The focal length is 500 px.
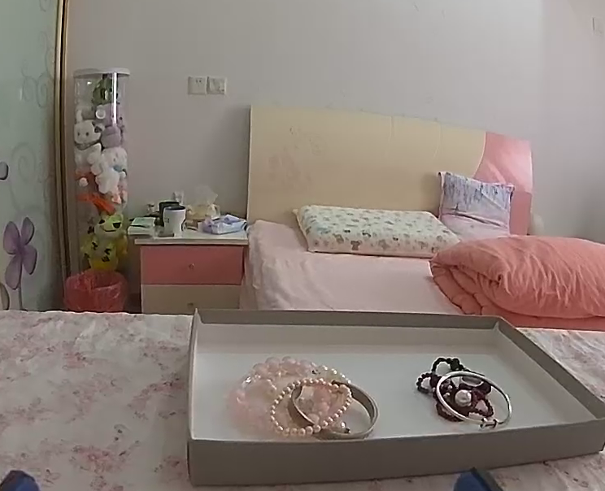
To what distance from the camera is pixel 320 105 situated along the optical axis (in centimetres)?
233.5

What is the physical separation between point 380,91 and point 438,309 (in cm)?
127.9

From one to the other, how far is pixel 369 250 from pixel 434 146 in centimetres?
77.9

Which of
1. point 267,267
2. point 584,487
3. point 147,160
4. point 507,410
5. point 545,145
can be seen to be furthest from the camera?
point 545,145

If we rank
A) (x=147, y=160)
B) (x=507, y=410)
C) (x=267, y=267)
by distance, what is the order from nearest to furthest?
(x=507, y=410)
(x=267, y=267)
(x=147, y=160)

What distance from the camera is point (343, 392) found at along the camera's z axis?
35.7 cm

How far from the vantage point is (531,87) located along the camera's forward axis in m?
2.484

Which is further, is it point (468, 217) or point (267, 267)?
point (468, 217)

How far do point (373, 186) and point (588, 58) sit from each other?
164.4 cm

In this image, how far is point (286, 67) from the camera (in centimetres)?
226.9

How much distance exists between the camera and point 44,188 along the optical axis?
6.382ft

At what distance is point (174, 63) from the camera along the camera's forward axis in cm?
217.7

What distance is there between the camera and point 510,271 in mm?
1298

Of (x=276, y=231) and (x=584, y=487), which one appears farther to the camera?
(x=276, y=231)

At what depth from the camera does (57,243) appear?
2143 mm

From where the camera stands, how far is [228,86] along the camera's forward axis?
7.370ft

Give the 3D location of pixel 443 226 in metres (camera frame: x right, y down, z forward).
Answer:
(0.629, -0.100, 2.182)

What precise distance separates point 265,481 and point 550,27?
2.956 metres

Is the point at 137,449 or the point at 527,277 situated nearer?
the point at 137,449

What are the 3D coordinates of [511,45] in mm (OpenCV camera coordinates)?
(1144, -1124, 2413)

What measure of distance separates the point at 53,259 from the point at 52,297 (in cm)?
17.6

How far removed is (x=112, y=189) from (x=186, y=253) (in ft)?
1.470

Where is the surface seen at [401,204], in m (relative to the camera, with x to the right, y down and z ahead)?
(0.480, -0.208, 2.410)
